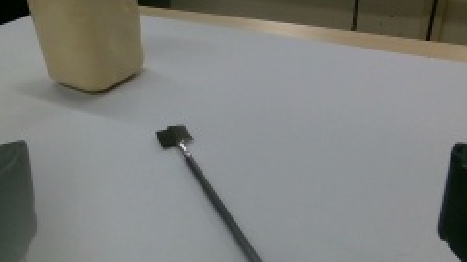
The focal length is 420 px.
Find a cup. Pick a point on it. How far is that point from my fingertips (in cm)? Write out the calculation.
Where the fingertips would meet: pixel (230, 160), depth ~ 11.2 cm
Cup: pixel (82, 0), depth ~ 36.5 cm
Ahead = object depth - fingertip depth = 36.5 - 11.2 = 25.3 cm
Right of the fingertips ~ -10.8 cm
Down from the fingertips ~ -12.0 cm
Straight-line distance = sqrt(ahead**2 + right**2 + down**2) = sqrt(25.3**2 + (-10.8)**2 + (-12.0)**2) = 30.0 cm
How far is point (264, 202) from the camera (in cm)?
26.6
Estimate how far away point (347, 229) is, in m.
0.24
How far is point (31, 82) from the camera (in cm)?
45.6
